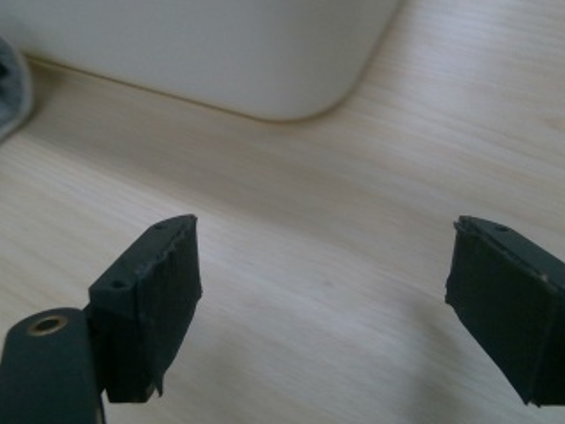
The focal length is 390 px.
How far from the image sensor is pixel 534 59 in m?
0.170

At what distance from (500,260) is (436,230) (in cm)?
5.8

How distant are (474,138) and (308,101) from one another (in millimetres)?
67

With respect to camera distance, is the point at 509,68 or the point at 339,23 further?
the point at 509,68

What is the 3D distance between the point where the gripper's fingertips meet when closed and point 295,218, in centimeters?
2.7

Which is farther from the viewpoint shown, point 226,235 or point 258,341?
point 226,235

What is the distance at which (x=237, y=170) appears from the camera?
0.495 feet

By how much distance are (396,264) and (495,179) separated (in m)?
0.052

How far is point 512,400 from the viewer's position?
0.333ft

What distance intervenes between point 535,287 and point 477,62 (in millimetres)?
141

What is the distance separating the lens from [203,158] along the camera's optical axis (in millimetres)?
155

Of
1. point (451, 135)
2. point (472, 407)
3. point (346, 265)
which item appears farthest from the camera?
point (451, 135)

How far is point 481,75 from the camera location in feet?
0.549

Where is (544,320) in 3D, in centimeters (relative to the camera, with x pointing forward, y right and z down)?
(6.3, 4.4, 1.8)

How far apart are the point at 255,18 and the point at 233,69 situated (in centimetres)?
2.5

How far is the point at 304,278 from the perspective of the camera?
0.412 ft

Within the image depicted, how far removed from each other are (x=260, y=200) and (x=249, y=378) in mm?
62

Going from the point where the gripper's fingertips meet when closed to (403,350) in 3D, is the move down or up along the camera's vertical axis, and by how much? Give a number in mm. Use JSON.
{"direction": "down", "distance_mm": 34}

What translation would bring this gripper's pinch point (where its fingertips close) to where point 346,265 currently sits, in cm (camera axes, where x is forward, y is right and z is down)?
(1.4, 1.1, 1.1)

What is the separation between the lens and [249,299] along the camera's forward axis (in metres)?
0.123

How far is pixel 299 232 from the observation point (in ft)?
0.441

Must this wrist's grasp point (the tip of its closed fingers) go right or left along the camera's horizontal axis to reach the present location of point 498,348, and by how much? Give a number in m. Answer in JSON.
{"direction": "right", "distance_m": 0.032}

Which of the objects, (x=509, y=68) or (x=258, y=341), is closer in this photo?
(x=258, y=341)

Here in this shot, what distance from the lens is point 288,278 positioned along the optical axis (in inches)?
4.96

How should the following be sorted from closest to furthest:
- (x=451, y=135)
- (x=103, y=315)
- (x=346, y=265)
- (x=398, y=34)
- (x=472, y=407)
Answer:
(x=103, y=315), (x=472, y=407), (x=346, y=265), (x=451, y=135), (x=398, y=34)

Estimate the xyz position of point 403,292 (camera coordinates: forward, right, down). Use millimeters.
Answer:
(120, 38, 25)

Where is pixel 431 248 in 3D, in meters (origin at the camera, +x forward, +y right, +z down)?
(0.127, 0.050, 0.012)
